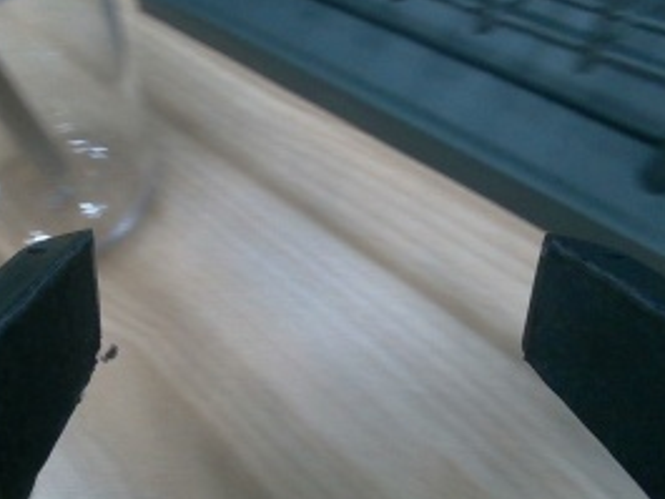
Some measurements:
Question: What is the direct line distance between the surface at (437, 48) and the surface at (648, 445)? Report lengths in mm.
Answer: 144 millimetres

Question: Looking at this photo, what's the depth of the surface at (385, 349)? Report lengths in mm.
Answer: 145 millimetres

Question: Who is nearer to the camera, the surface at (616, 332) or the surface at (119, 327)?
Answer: the surface at (616, 332)

